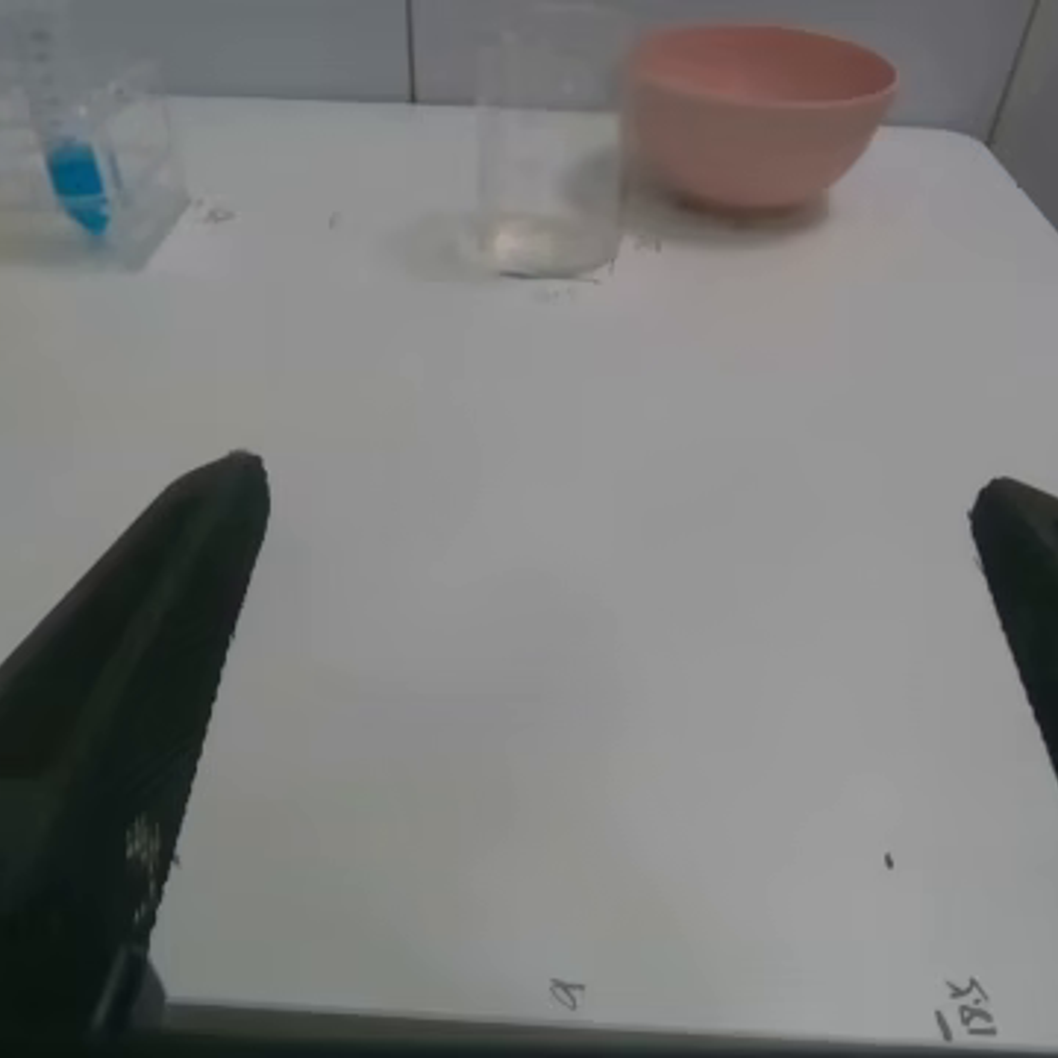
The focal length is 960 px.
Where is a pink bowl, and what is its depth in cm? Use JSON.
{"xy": [777, 77], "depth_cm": 56.6}
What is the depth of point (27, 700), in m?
0.08
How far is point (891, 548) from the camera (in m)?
0.34
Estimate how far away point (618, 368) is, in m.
0.41
